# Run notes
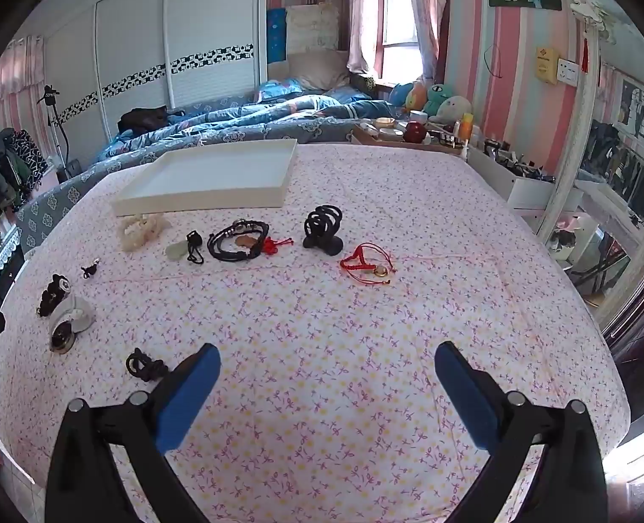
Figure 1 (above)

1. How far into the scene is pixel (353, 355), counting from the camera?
20.3 cm
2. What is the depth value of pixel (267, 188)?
35.0 cm
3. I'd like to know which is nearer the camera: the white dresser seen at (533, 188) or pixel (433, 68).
The white dresser seen at (533, 188)
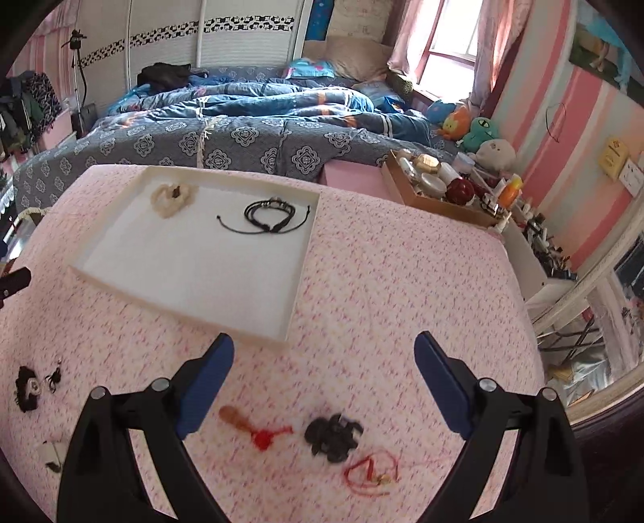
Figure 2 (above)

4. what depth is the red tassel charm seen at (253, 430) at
18.8 cm
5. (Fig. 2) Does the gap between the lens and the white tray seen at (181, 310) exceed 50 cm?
No
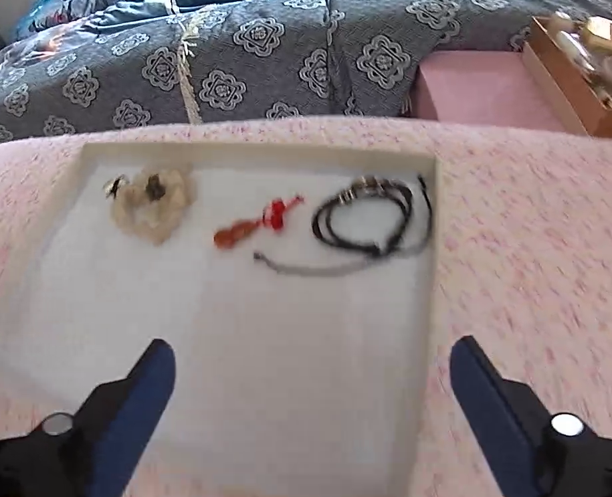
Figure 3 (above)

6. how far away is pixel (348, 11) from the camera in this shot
56.8 cm
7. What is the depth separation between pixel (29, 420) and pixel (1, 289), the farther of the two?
7.2 cm
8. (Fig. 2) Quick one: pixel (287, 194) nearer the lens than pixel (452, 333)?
No
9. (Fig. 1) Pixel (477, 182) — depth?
45.6 cm
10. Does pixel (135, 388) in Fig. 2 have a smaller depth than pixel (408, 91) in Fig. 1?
Yes
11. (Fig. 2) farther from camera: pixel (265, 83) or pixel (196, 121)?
Pixel (265, 83)
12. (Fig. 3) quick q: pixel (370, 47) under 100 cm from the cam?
Yes
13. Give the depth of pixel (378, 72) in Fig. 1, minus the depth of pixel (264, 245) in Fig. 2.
163.6 cm
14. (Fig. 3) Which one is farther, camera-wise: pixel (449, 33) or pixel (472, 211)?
Pixel (449, 33)
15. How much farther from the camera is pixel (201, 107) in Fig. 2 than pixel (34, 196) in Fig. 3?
67.1 cm
